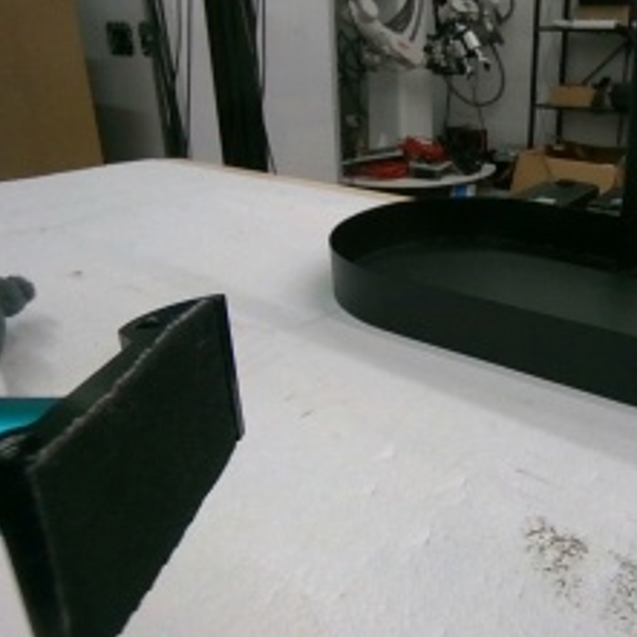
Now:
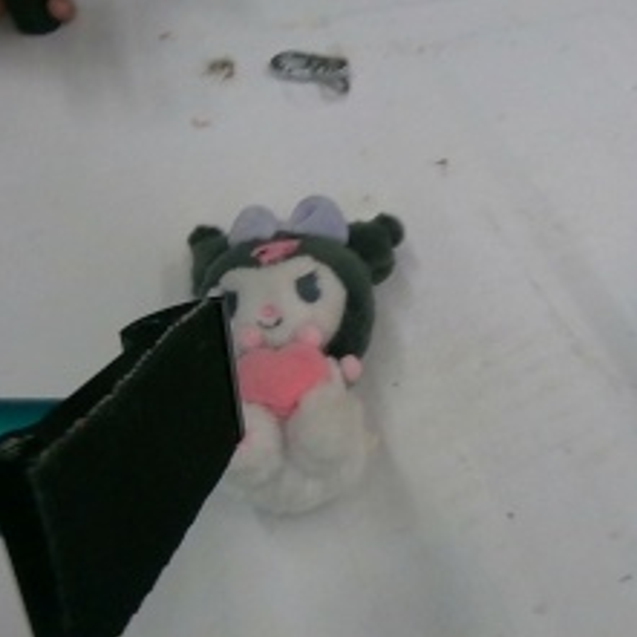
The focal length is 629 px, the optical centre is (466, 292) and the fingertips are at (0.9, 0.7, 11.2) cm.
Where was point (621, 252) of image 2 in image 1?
[255, 277]
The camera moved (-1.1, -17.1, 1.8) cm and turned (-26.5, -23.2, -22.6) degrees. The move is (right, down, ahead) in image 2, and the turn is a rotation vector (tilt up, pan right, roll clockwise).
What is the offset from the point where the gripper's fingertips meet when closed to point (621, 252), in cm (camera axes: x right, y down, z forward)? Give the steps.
In image 1: (255, 277)
Lens distortion: small
Without the rotation = (255, 277) rotated by (26.5, 23.2, 22.6) degrees = (591, -68)
Shift in y = -68 - 252 = -320 px
Pixels from centre = -68 - 292 = -360 px
Depth = (focal length * move down - pixels from centre * move ahead) / shift = (629 * (-17.1) - (-360) * 1.8) / (-320) = (-10755.9 - (-648)) / (-320) = -10107.9 / (-320) = 31.6 cm
Right of the camera = (x - centre x) * depth / focal length = (621 - 466) * 31.6 / 629 = 7.8 cm
Down from the camera = (y - centre y) * depth / focal length = (252 - 292) * 31.6 / 629 = -2.0 cm
From the fingertips = (right, down, depth) - fingertips = (7.8, -2.0, 31.6) - (0.9, 0.7, 11.2) = (6.9, -2.7, 20.4) cm
Between the fingers? no
